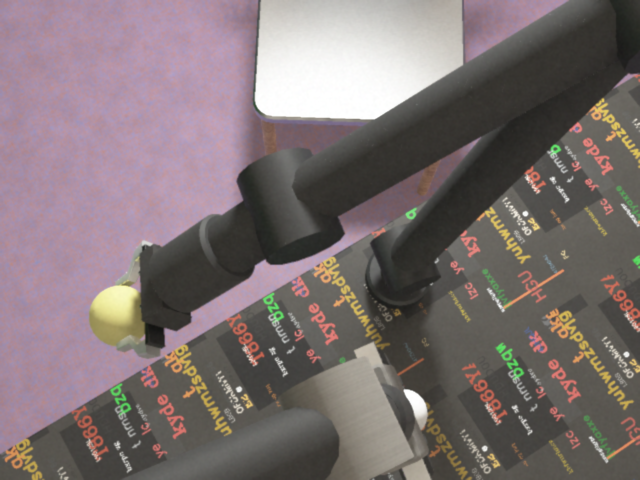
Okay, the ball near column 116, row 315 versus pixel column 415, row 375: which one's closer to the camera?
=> the ball near column 116, row 315
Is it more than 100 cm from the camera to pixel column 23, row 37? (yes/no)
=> yes
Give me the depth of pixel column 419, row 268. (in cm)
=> 96 cm
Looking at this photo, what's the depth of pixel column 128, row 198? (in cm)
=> 210 cm
